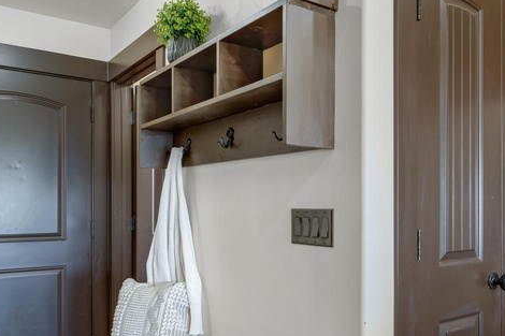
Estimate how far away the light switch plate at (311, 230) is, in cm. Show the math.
Edges: (290, 228), (333, 228)
Actual size ≈ 13.7 cm
Apparent size = 333 - 290 = 43 px
Focal length ≈ 510 px
Distance from the camera = focal length * actual size / apparent size = 510 * 13.7 / 43 = 162.5 cm
